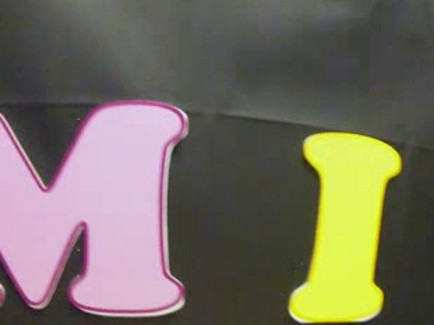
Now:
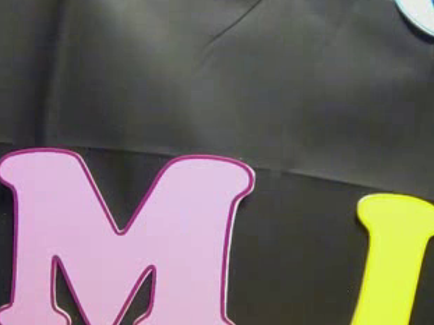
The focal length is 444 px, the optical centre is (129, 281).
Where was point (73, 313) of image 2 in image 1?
[4, 281]
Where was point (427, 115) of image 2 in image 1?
[373, 54]
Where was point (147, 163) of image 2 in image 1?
[71, 115]
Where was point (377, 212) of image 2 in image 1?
[326, 152]
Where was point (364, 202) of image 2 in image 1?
[311, 142]
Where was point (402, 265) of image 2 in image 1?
[360, 209]
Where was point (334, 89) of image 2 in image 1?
[268, 31]
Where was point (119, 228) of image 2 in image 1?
[45, 184]
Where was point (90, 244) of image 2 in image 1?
[15, 205]
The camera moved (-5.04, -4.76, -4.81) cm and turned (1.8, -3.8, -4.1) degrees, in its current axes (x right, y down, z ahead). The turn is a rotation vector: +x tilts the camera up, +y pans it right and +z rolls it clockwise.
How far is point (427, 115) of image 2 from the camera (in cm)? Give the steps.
Same point in image 1: (373, 54)
Lens distortion: too large to triangulate
Estimated depth: about 58.7 cm
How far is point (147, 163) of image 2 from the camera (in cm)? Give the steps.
Same point in image 1: (71, 115)
Lens distortion: too large to triangulate
Estimated depth: about 62.4 cm
